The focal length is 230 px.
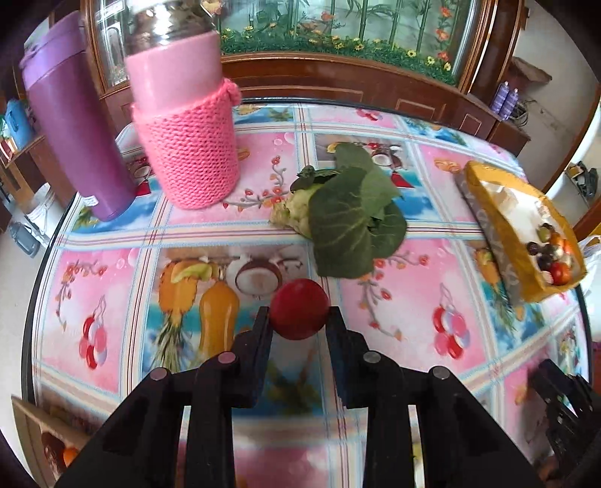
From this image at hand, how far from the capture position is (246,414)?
0.375 ft

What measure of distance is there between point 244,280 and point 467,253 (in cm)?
21.4

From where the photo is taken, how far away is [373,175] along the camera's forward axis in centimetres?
17.6

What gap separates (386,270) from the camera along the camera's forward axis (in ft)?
0.574

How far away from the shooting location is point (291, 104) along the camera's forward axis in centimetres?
27.9

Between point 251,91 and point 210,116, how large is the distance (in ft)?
2.966

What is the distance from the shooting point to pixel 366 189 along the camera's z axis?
165 mm

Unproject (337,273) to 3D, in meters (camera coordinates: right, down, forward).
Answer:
(0.027, 0.015, 0.165)

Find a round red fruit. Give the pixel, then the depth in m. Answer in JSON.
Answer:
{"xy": [299, 310], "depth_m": 0.104}

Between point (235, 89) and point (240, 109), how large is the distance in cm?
16.0

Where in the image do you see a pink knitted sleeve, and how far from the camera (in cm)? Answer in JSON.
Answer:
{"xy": [188, 150], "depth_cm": 13.9}

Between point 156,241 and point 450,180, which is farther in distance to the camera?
point 450,180

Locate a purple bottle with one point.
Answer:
(71,131)

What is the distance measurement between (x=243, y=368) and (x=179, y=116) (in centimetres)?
14.5

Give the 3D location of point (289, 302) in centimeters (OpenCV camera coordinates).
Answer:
(-0.5, 2.3, 10.5)

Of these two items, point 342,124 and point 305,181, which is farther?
point 342,124

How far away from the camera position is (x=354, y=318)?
0.153 m

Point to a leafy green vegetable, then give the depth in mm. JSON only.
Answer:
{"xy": [349, 222], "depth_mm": 148}

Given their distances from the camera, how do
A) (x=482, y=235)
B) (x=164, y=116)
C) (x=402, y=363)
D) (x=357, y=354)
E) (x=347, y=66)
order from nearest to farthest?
(x=357, y=354), (x=164, y=116), (x=402, y=363), (x=482, y=235), (x=347, y=66)

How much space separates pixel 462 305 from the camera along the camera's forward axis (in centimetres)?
16.0

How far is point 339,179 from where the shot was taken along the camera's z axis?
0.436 feet

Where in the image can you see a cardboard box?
(34, 432)
